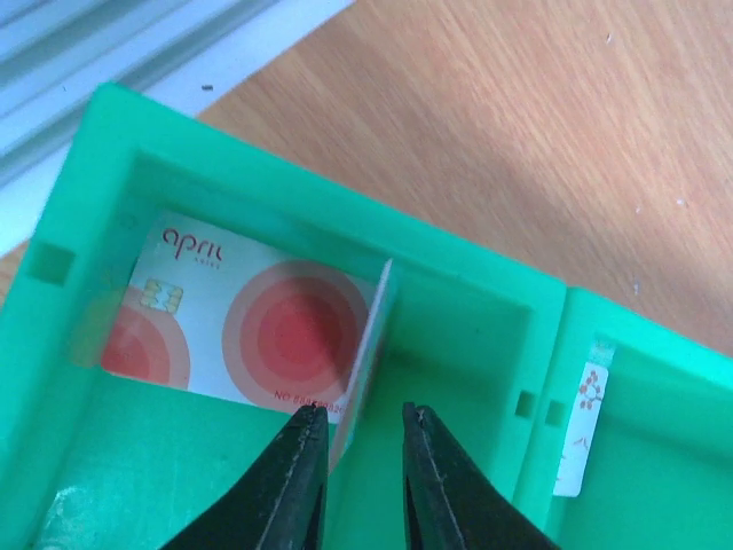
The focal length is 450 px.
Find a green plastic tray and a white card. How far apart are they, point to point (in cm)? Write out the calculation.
Green plastic tray: pixel (112, 461), depth ≈ 14.9 cm
White card: pixel (591, 389), depth ≈ 21.5 cm
Offset in the image plane ≈ 19.5 cm
Depth offset = 21.5 - 14.9 = 6.6 cm
Total distance = √(offset in the image plane² + depth offset²) = √(19.5² + 6.6²) = 20.6 cm
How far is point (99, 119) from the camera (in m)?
0.08
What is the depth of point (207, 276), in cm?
15.3
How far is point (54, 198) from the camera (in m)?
0.08
